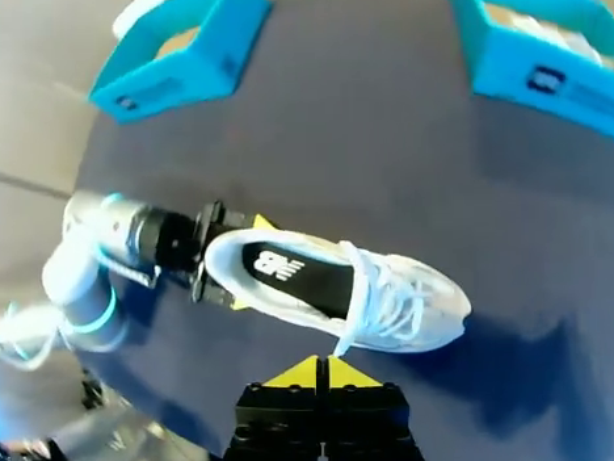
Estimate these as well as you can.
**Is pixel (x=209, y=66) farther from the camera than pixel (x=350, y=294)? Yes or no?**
yes

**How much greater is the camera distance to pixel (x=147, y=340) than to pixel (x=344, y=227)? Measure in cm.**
6.8 cm, approximately.

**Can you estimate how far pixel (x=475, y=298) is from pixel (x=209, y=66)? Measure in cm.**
My estimate is 52.4 cm.

